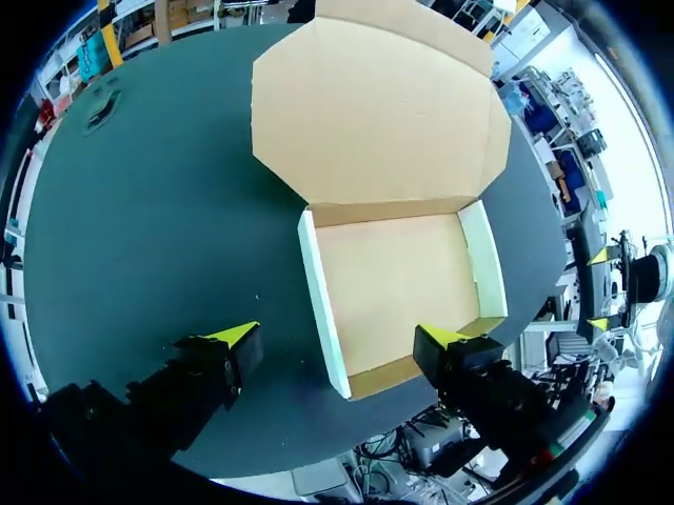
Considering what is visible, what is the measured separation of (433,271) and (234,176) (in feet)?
0.708

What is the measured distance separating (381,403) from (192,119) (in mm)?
362

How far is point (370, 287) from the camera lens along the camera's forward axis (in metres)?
0.191

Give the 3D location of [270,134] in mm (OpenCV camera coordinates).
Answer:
(-40, -66, 113)

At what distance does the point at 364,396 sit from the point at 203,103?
338mm

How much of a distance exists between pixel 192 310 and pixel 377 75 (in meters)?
0.224

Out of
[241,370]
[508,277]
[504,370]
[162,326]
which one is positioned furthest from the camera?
[508,277]

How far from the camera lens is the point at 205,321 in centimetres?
15.0

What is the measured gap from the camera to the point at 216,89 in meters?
0.197

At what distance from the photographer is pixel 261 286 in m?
0.169

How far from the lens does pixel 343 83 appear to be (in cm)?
11.1

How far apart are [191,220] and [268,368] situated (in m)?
0.142

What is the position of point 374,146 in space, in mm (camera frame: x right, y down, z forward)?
(24, -69, 141)

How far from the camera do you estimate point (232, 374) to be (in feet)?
0.228

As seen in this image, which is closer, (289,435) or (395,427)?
(289,435)

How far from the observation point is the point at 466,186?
0.620ft

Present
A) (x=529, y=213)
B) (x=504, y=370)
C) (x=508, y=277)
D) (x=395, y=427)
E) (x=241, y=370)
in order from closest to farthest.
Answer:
(x=504, y=370) < (x=241, y=370) < (x=395, y=427) < (x=508, y=277) < (x=529, y=213)

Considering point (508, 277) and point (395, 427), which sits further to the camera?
point (508, 277)

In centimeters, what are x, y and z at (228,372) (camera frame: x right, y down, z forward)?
(-4.2, 4.8, 6.7)

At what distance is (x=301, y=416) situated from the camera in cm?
15.2

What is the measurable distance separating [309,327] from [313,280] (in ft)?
0.146

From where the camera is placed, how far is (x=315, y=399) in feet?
0.521

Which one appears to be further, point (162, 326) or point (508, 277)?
point (508, 277)
